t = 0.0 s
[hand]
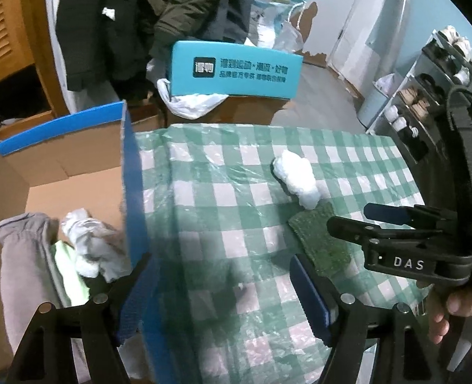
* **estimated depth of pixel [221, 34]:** 41.8 centimeters
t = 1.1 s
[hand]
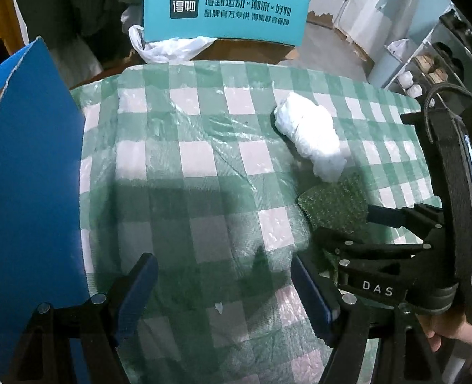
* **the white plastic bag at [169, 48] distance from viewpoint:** 31.4 centimeters
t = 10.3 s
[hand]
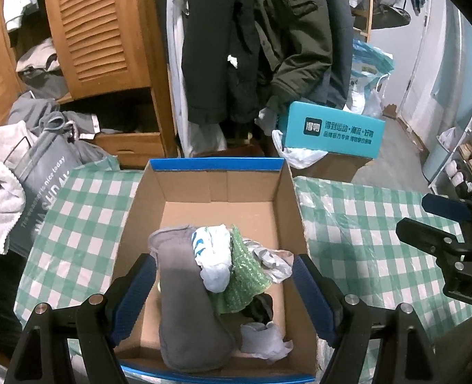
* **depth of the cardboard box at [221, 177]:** 35.3 centimeters
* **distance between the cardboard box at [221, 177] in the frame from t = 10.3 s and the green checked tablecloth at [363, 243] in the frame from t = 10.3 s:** 30.8 centimeters
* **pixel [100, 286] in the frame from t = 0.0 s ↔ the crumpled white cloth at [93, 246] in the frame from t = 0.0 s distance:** 6.4 centimeters
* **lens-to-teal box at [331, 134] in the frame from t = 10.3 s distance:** 56.3 centimeters
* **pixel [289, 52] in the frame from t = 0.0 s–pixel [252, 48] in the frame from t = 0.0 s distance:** 14.4 centimeters
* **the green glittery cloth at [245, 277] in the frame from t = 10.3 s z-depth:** 24.9 centimeters
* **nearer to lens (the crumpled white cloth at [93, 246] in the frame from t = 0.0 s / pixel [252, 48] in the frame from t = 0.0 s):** The crumpled white cloth at [93, 246] in the frame from t = 0.0 s
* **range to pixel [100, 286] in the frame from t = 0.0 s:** 16.5 centimeters
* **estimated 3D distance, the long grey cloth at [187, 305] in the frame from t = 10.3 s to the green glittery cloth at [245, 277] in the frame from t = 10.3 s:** 8.0 centimeters
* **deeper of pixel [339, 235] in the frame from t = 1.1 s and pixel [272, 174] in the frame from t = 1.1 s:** Pixel [272, 174] in the frame from t = 1.1 s
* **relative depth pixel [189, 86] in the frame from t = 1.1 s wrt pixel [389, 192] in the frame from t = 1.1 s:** -3.5 centimeters
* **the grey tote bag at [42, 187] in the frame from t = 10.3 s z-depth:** 36.4 centimeters
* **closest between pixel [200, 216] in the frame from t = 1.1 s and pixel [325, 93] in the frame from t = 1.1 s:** Pixel [200, 216] in the frame from t = 1.1 s
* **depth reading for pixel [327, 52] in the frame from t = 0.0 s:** 144.3 centimeters
